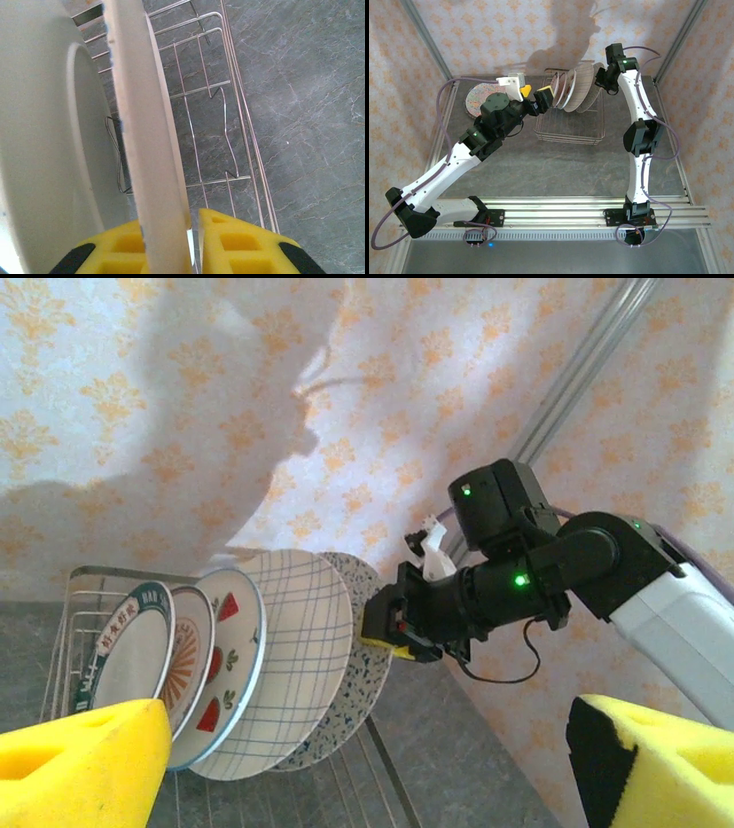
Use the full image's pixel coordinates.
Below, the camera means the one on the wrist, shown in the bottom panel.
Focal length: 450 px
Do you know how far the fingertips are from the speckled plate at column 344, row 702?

36.6 cm

